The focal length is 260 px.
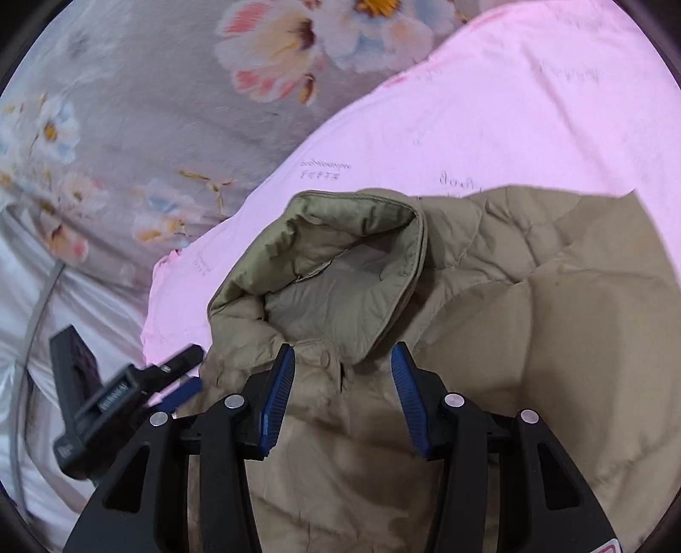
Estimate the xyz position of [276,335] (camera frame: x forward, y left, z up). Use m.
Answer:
(0.230, 0.060, -0.043)

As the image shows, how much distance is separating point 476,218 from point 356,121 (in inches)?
10.35

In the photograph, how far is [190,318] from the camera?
464 millimetres

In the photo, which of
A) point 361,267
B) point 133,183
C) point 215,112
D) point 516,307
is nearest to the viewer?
point 516,307

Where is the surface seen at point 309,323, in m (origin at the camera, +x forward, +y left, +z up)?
(0.229, 0.029, -0.032)

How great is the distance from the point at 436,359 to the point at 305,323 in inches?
5.25

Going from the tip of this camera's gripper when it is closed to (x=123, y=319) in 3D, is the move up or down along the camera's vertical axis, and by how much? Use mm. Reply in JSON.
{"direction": "down", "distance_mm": 60}

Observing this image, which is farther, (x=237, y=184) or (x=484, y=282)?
(x=237, y=184)

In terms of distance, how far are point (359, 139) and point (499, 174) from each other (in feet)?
0.652

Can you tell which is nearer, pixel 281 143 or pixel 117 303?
pixel 281 143

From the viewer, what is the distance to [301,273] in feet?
0.835

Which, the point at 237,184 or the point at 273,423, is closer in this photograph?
the point at 273,423

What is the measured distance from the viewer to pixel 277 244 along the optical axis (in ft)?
0.725

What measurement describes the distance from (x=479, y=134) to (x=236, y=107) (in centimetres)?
37.6

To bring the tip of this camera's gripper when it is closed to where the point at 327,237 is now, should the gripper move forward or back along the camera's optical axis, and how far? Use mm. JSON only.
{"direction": "forward", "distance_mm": 87}

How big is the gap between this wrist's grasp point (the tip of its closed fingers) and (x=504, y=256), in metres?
0.107

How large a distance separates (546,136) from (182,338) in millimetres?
630

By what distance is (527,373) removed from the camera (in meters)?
0.091

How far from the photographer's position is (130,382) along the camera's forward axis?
0.120m

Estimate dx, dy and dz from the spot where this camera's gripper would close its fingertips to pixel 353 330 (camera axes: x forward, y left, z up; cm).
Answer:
(3.3, -0.5, 1.0)

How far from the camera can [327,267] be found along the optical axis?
24.3cm

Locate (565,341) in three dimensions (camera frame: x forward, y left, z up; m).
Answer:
(0.080, -0.094, -0.023)

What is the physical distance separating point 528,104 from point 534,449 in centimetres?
27.4

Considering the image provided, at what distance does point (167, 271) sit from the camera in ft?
2.098

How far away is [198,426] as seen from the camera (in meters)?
0.066

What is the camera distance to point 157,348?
52.7cm

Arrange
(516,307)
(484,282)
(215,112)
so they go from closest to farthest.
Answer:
(516,307), (484,282), (215,112)
